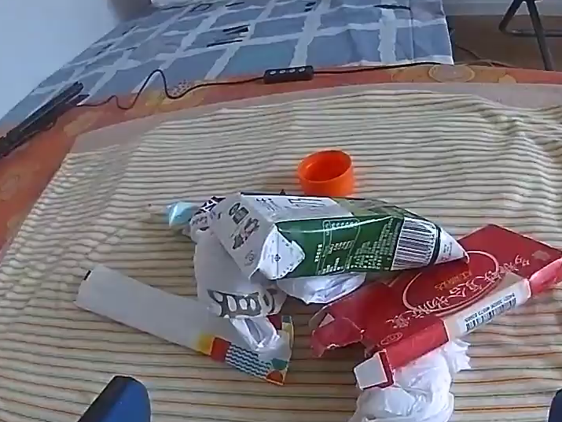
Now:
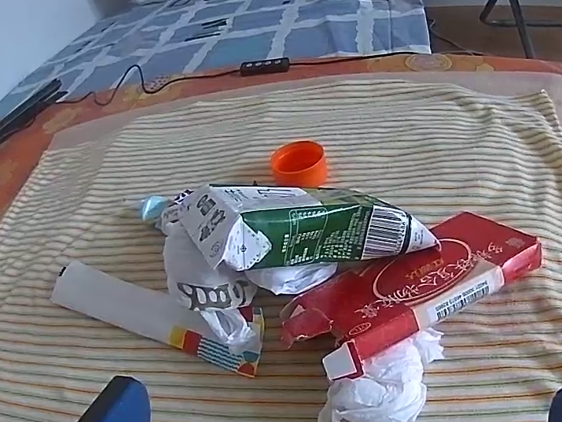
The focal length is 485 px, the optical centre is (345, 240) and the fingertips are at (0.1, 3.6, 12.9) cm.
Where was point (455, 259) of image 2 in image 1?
[483, 272]
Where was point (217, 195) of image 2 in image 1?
[249, 204]
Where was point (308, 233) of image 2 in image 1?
[340, 243]
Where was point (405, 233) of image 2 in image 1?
[435, 245]
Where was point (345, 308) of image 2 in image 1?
[375, 318]
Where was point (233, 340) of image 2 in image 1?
[262, 348]
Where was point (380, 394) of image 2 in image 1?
[409, 403]
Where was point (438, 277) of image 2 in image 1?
[467, 289]
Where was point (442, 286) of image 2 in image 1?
[471, 298]
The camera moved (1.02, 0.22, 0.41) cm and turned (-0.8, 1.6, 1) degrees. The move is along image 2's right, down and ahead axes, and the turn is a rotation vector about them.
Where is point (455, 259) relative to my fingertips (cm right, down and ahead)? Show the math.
In image 1: (483, 272)
Lens distortion: too large to triangulate
Depth by eye ≈ 28.4 cm
Right of the camera ≈ 6.6 cm
Down from the camera ≈ 1.2 cm
Offset = (right, down, depth) - fingertips = (6.6, 1.2, 28.4) - (0.1, 3.6, 12.9) = (6.5, -2.4, 15.5) cm
Between the fingers? no
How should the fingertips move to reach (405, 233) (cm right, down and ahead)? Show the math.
In image 1: (435, 245)
Lens distortion: small
Without the rotation = (435, 245) rotated by (0.8, -1.6, -1) degrees = (421, 237)
Disparity in x = 421 - 405 = 16 px
Pixels from centre = 421 - 345 = 76 px
Depth = (focal length × move right - pixels from centre × move ahead) / disparity = (485 × 1.02 - 76 × 0.41) / 16 = (494.7 - 31.16) / 16 = 463.54 / 16 = 29.0 cm
Right of the camera = (x - centre x) × depth / focal length = (405 - 345) × 29.0 / 485 = 3.6 cm
Down from the camera = (y - centre y) × depth / focal length = (233 - 240) × 29.0 / 485 = -0.4 cm
Offset = (right, down, depth) - fingertips = (3.6, -0.4, 29.0) - (0.1, 3.6, 12.9) = (3.5, -4.0, 16.1) cm
Between the fingers? no
